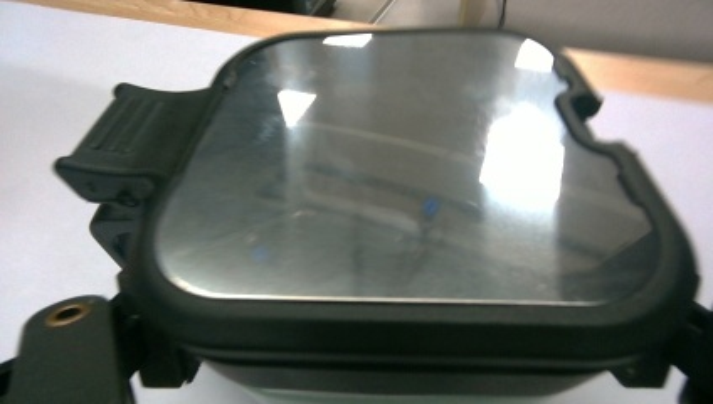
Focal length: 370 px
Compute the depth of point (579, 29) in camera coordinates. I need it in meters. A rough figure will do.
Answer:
1.40 meters
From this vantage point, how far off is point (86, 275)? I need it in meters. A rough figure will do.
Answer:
0.15 meters
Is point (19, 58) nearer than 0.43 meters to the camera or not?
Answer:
yes
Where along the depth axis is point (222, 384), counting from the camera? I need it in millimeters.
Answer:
116 millimeters
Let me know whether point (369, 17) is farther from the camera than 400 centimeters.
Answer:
no
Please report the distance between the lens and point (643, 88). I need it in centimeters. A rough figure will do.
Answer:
22 centimeters
